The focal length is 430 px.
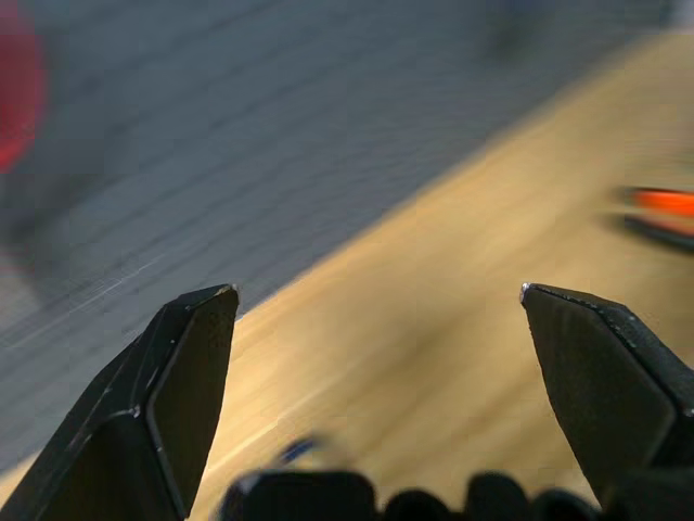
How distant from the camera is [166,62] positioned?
21.0cm

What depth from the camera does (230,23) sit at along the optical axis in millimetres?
216

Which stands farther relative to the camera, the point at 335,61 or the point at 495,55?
the point at 495,55

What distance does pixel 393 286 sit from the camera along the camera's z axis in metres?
0.34

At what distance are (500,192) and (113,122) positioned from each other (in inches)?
11.85

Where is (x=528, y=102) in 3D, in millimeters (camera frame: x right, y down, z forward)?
(165, -148, 384)

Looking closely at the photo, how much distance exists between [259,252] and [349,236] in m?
0.08

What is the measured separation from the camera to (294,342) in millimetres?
325

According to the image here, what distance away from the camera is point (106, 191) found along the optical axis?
23.1cm

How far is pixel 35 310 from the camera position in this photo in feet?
0.82

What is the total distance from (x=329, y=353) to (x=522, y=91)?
27.8 cm

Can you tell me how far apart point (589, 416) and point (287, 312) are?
28.2 centimetres

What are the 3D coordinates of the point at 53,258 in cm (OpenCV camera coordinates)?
(-16.4, -0.4, 23.8)

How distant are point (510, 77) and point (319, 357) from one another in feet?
0.90

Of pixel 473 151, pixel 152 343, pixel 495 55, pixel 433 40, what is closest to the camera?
pixel 152 343

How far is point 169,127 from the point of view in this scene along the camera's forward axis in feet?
0.75

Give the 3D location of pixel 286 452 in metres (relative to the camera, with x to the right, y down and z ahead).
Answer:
(-0.038, 0.120, 0.275)

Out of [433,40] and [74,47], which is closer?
[74,47]

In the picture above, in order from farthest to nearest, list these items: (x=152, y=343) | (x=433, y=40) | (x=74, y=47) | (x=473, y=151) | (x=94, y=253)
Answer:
(x=473, y=151)
(x=433, y=40)
(x=94, y=253)
(x=74, y=47)
(x=152, y=343)

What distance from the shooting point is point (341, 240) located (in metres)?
0.36

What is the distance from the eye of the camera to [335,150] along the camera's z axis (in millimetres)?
300

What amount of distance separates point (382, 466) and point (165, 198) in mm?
206

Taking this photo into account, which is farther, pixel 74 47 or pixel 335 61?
pixel 335 61
